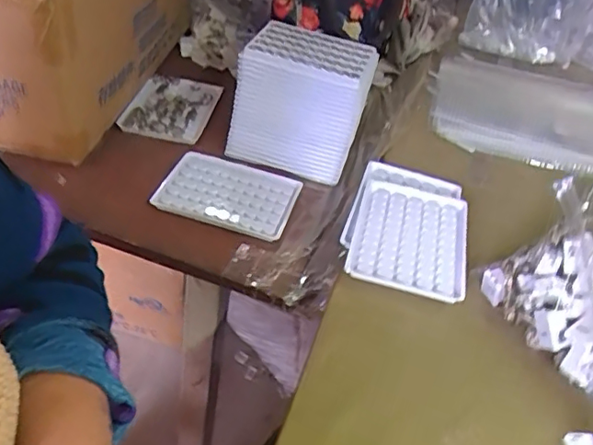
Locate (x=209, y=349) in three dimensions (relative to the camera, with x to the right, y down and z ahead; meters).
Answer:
(-0.104, 0.152, 0.688)

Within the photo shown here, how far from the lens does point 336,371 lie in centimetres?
39.7

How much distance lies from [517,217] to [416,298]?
22.4 cm

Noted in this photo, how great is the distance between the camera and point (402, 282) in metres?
0.446

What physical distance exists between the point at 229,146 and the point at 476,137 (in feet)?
0.921

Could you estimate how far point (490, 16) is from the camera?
849mm

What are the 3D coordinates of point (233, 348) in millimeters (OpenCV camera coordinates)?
(-138, 278, 1267)

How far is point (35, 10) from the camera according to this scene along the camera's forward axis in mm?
476

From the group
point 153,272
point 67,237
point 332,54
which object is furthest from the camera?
point 153,272

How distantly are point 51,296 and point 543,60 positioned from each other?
722mm

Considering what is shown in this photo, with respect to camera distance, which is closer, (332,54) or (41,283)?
(41,283)

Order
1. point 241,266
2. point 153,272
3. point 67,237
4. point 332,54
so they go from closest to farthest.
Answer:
point 67,237 → point 241,266 → point 332,54 → point 153,272

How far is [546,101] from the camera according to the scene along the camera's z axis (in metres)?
0.738

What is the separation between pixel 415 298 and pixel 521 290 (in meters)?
0.078

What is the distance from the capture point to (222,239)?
1.750 ft

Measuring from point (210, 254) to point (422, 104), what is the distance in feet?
1.110

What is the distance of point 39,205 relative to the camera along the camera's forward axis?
0.373 metres

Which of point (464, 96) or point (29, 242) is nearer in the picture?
point (29, 242)

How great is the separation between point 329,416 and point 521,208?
13.28 inches

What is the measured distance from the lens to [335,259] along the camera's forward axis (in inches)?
21.12

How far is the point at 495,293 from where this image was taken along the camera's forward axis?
1.478 feet

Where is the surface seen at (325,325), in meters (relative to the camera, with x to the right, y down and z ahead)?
(0.021, 0.076, 0.424)

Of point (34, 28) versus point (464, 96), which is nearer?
point (34, 28)
